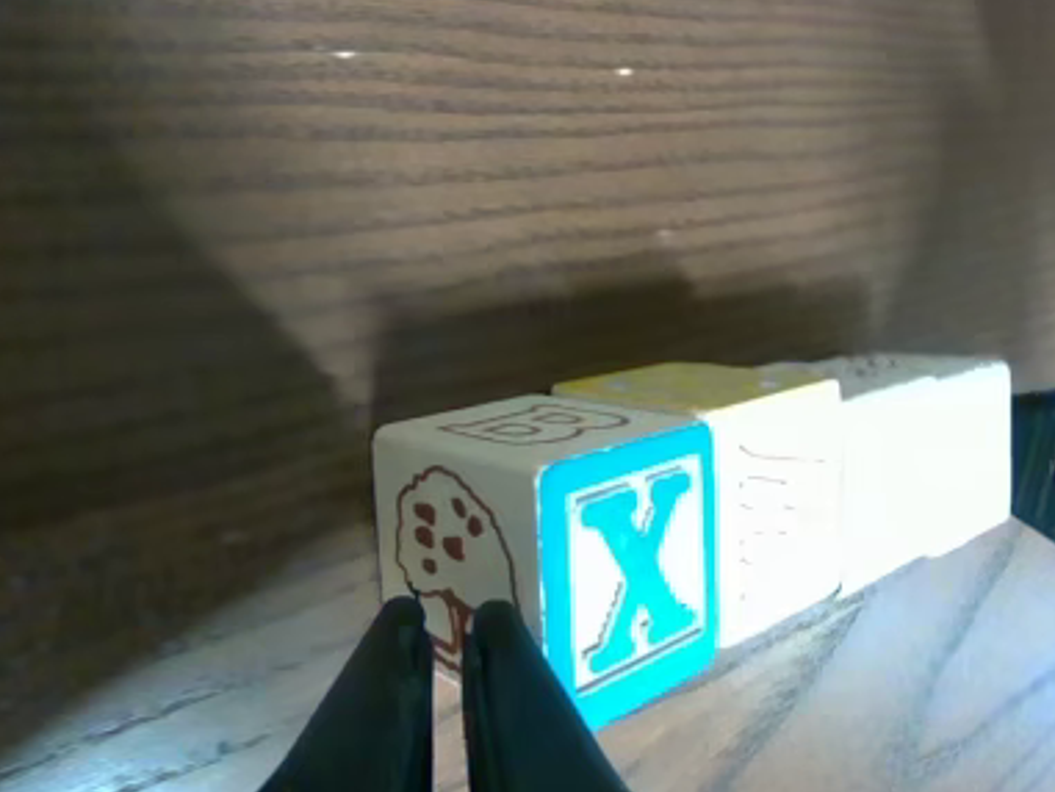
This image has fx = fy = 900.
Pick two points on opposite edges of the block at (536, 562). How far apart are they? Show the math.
Real size ≈ 4.1 cm
Edges: (379, 566), (714, 558)
Size in the image = √((714 - 379)² + (566 - 558)²) = 335 px
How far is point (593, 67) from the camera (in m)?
0.136
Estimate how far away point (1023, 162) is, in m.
0.239
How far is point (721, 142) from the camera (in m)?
0.156
